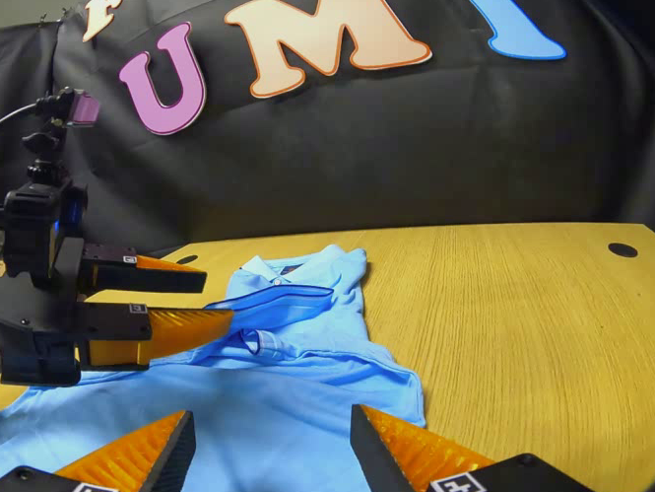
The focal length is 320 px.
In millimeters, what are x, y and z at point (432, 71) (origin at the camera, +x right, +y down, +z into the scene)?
(206, -362, 468)

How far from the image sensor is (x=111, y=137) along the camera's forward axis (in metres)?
0.675

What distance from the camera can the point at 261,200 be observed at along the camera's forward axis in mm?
672

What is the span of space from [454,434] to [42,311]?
25.7 cm

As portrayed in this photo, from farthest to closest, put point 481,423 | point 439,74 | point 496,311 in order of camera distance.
point 439,74 → point 496,311 → point 481,423

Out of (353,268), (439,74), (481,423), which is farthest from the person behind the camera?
(439,74)

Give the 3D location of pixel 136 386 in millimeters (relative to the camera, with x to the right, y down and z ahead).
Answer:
(-177, 149, 229)

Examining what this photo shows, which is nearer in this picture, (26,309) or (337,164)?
(26,309)

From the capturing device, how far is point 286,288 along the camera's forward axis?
1.008ft

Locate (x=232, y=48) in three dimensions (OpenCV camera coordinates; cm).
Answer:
(-17.2, -48.7, 52.6)

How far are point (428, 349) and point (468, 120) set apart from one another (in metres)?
0.460

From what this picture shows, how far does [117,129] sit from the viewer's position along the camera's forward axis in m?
0.660

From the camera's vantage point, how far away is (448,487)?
5.9 cm

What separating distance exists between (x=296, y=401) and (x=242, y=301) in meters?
0.123

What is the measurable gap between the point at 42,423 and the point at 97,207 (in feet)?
2.756

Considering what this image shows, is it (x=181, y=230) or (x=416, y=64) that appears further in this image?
(x=181, y=230)

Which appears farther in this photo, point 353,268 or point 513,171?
point 513,171

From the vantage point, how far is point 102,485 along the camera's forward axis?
49 mm

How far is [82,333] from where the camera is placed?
4.47 inches

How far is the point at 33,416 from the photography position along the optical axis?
166 millimetres

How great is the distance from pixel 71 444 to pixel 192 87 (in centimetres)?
74.6

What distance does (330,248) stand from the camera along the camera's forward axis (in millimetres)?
491

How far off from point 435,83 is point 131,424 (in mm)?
686
